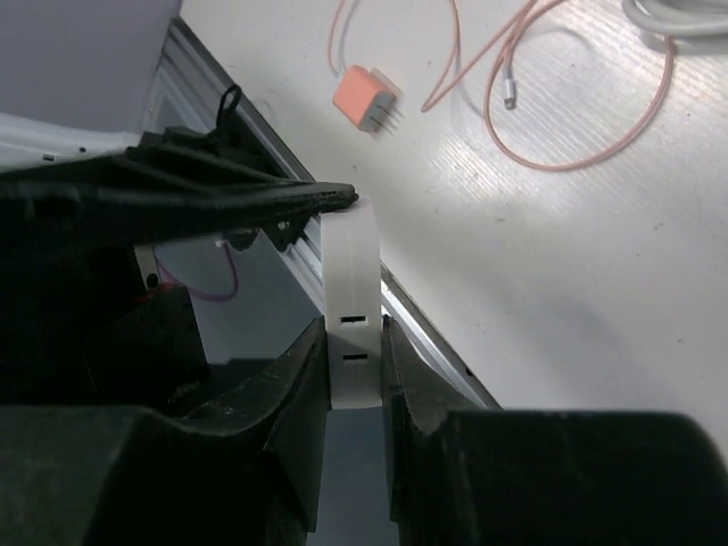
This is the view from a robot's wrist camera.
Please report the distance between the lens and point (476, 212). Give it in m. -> Approx. 0.367 meters.
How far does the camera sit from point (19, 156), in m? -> Approx. 0.373 meters.
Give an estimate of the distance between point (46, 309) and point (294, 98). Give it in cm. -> Approx. 40.4 centimeters.
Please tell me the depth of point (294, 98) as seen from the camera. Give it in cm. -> Approx. 49.1 centimeters.
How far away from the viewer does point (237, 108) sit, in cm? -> Approx. 54.6 centimeters.
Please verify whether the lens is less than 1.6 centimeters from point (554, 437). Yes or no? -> No.
